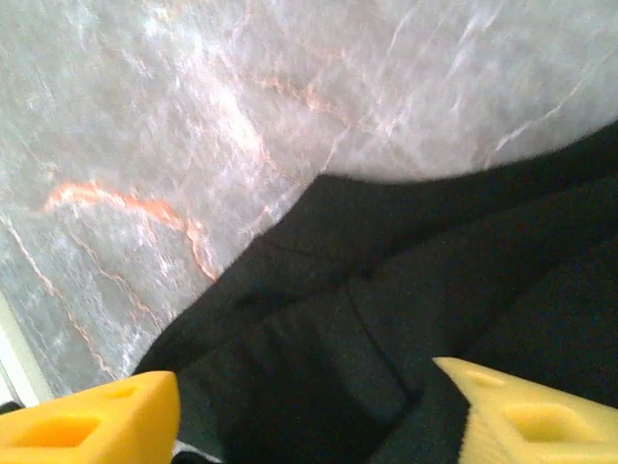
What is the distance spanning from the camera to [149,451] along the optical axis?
0.08 meters

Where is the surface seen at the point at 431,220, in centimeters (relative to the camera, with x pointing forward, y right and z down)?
(11.0, 3.0, -0.3)

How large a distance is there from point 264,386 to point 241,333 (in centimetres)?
1.6

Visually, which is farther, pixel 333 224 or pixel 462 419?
pixel 333 224

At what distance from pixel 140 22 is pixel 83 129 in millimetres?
48

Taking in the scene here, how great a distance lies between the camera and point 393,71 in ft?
0.37

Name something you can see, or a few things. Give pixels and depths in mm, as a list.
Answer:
- grey marbled bench (222, 88): 135 mm

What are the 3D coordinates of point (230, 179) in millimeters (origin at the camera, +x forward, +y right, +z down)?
(140, -25, -17)

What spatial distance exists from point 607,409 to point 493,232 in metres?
0.04

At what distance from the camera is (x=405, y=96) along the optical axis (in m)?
0.11

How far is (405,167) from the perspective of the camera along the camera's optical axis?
0.380 feet

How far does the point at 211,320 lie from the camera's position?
139mm

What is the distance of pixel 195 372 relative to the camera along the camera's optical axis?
12.4cm

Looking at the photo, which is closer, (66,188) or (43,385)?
(66,188)

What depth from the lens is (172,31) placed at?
14.0 cm

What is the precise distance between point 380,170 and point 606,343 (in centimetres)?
6.3

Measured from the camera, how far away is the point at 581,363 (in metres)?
0.09

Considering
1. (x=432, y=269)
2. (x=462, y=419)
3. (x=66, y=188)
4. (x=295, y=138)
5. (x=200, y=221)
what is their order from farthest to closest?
(x=66, y=188) > (x=200, y=221) > (x=295, y=138) > (x=432, y=269) > (x=462, y=419)
